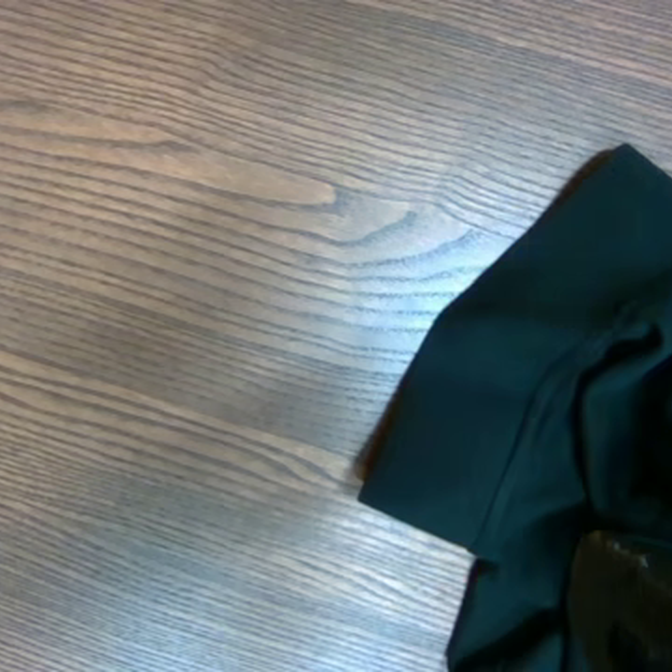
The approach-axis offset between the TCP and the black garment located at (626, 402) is 157 millimetres.
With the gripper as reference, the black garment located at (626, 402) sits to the right.
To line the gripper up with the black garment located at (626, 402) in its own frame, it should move 151 millimetres right and 71 millimetres down.
